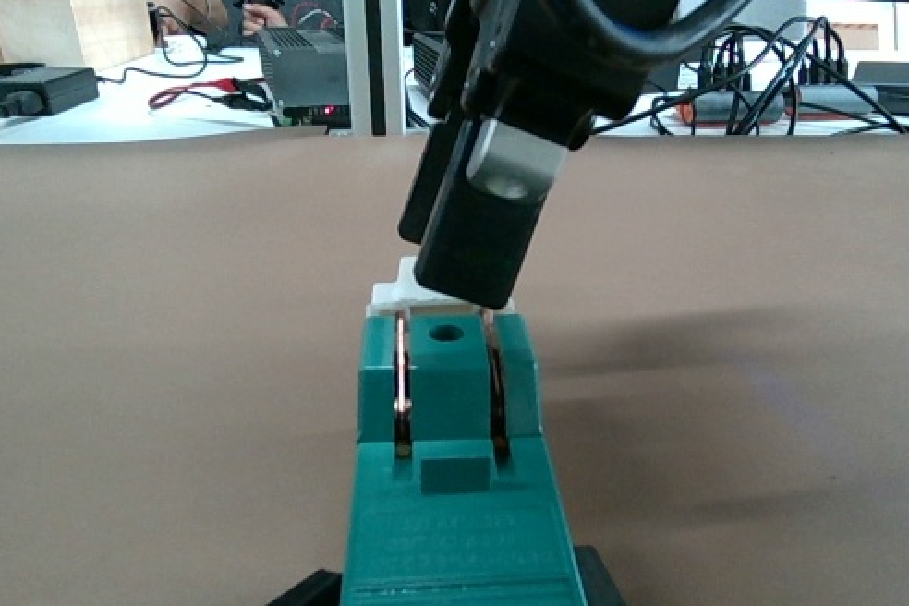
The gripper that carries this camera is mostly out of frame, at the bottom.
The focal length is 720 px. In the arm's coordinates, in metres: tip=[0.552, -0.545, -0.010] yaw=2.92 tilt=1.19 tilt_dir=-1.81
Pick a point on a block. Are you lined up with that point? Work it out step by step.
Block: pixel (453, 527)
Where the gripper would land if lowered straight down: (455, 583)
Gap right in the image ≈ 0.000 m
Gap up in the image ≈ -0.019 m (as if seen from straight overhead; perspective puts the point's pixel above the landing spot)
Image right, in the arm's axes = (cos(yaw), sin(yaw)) = (cos(2.92), sin(2.92)) = (-0.976, 0.220)
Image up, in the arm's axes = (-sin(yaw), cos(yaw)) = (-0.220, -0.976)
Move = gap right × image right + gap up × image up = 0.000 × (-0.976, 0.220) + (-0.019) × (-0.220, -0.976) = (0.004, 0.019) m
New position = tip + move = (0.552, -0.545) + (0.004, 0.019) = (0.556, -0.526) m
Distance to move = √(0.004² + 0.019²) = 0.019 m
Lined up (within 0.02 m)? 0.019 < 0.02, so yes
